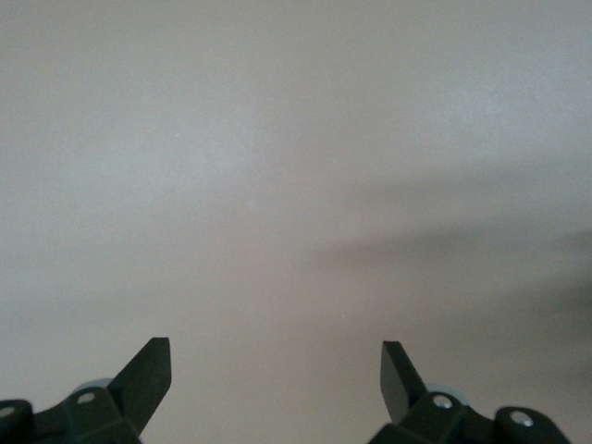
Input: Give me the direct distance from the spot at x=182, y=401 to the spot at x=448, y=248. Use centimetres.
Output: around 45.9 cm
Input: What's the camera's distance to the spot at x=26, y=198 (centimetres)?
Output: around 50.4 cm
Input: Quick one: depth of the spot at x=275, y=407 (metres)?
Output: around 0.546 m
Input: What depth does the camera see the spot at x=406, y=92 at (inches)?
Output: around 18.9 in
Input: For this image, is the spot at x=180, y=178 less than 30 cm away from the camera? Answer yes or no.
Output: no
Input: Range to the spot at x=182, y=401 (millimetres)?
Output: around 546 mm
